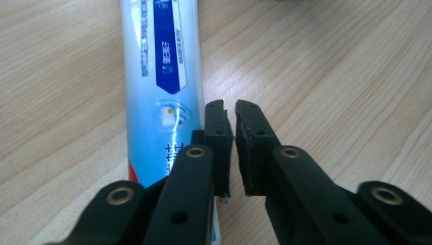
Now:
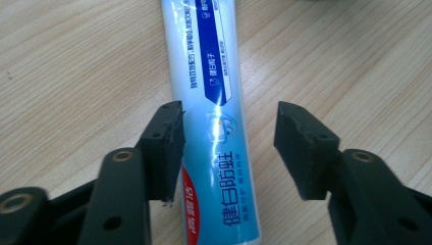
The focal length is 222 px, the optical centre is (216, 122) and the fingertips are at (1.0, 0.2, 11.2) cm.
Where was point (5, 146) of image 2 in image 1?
out of view
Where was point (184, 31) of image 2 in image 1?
[139, 20]
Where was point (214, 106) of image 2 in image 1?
[166, 94]
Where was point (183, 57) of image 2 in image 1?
[136, 46]
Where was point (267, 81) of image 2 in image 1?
[233, 75]
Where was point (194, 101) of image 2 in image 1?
[144, 90]
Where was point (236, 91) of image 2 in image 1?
[193, 79]
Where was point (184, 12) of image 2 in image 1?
[141, 3]
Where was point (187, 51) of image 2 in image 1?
[141, 40]
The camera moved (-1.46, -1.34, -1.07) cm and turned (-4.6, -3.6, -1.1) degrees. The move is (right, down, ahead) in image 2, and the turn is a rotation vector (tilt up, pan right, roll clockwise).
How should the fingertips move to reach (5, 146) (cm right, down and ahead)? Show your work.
Match in image 1: out of view, so can't triangulate
Estimated depth ≈ 13.3 cm
Right of the camera = (x − centre x) × depth ÷ focal length = (5 − 216) × 13.3 ÷ 222 = -12.6 cm
Down from the camera = (y − centre y) × depth ÷ focal length = (146 − 122) × 13.3 ÷ 222 = 1.4 cm
From the fingertips = (right, down, depth) − fingertips = (-12.6, 1.4, 13.3) − (1.0, 0.2, 11.2) = (-13.6, 1.2, 2.1) cm
Between the fingers? no
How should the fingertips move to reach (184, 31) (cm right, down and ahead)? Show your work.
Match in image 1: (139, 20)
Lens distortion: small
Without the rotation = (139, 20) rotated by (4.6, 3.6, 1.1) degrees = (154, -2)
Parallax in y = -2 − 31 = -33 px
Pixels from centre = -2 − 122 = -124 px
Depth = (focal length × move down − pixels from centre × move ahead) ÷ parallax = (222 × (-1.34) − (-124) × (-1.07)) ÷ (-33) = (-297.48 − 132.68) ÷ (-33) = -430.16 ÷ (-33) = 13.0 cm
Right of the camera = (x − centre x) × depth ÷ focal length = (184 − 216) × 13.0 ÷ 222 = -1.9 cm
Down from the camera = (y − centre y) × depth ÷ focal length = (31 − 122) × 13.0 ÷ 222 = -5.3 cm
From the fingertips = (right, down, depth) − fingertips = (-1.9, -5.3, 13.0) − (1.0, 0.2, 11.2) = (-2.9, -5.5, 1.8) cm
Between the fingers? no
